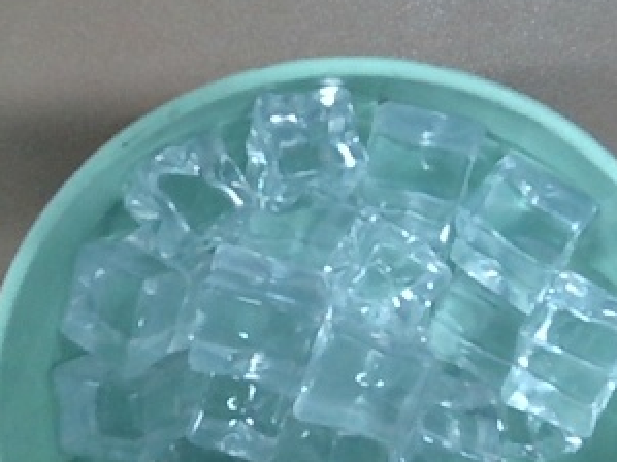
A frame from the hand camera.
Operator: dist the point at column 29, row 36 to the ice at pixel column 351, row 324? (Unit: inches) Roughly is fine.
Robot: roughly 4 inches
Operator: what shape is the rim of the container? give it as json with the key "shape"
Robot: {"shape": "round"}
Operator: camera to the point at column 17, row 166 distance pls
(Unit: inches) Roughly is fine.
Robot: It's 8 inches away.
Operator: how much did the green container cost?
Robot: i can't tell its price from the photo.
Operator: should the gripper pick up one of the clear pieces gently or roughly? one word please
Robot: gently
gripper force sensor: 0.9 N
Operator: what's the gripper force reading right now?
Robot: it's 0.9 N
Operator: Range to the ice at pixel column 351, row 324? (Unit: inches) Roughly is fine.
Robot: That's 6 inches.
